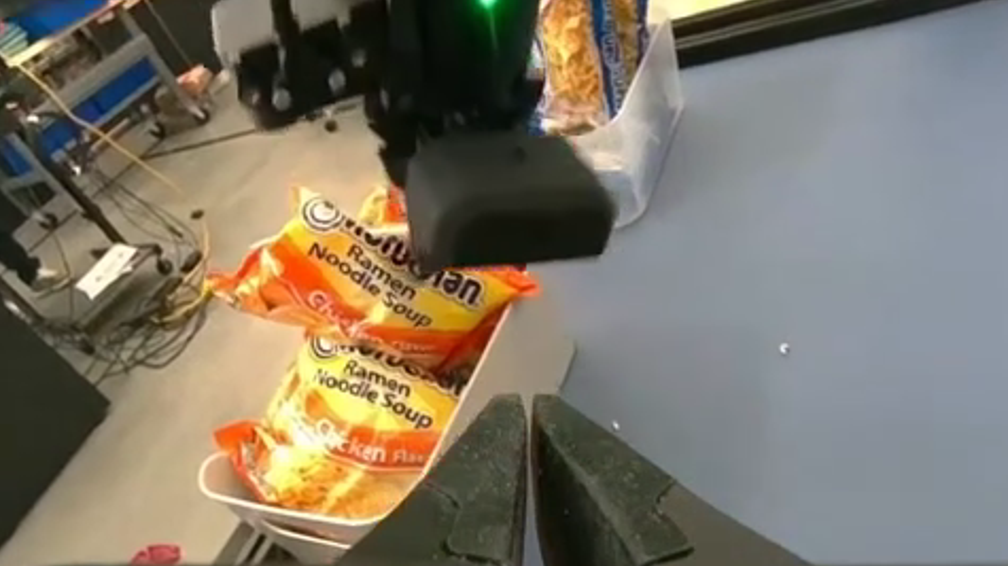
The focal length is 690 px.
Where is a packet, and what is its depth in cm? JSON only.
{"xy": [327, 278], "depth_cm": 33.2}
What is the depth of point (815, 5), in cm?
57.9
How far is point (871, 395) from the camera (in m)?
0.31
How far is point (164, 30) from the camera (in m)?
4.65
